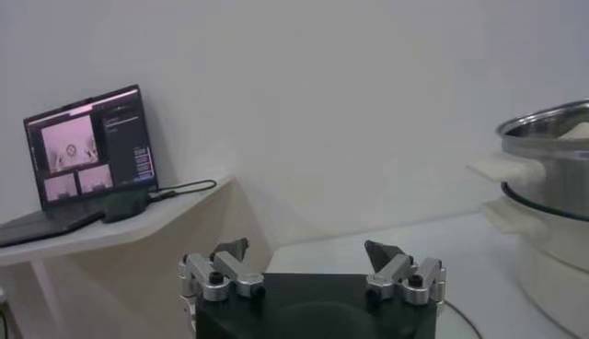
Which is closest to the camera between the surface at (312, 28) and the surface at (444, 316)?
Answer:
The surface at (444, 316)
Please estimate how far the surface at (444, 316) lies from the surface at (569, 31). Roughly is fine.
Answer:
Approx. 58 cm
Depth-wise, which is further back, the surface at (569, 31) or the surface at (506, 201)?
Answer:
The surface at (569, 31)
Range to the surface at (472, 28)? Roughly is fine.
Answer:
Approx. 59 cm
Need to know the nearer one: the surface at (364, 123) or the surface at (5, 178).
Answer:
The surface at (364, 123)
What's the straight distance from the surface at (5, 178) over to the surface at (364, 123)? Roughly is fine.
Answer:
Approx. 102 cm
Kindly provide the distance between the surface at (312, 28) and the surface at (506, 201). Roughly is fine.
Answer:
Approx. 49 cm
